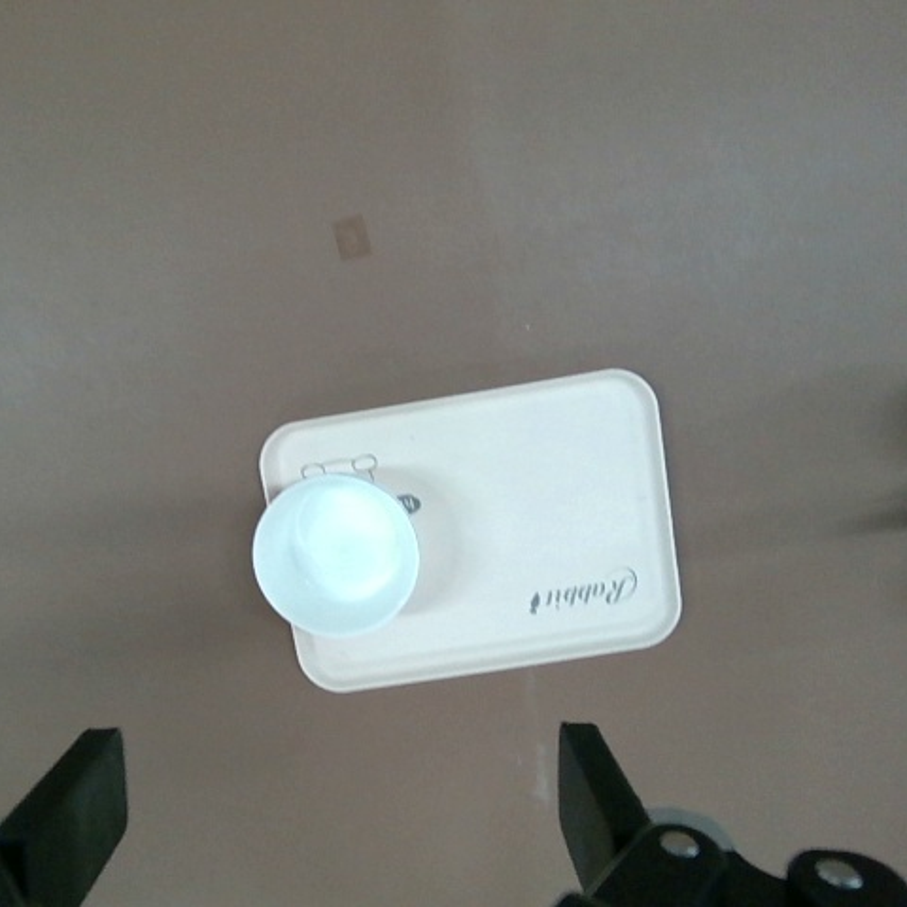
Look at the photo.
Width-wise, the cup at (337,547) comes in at 12.1 cm.
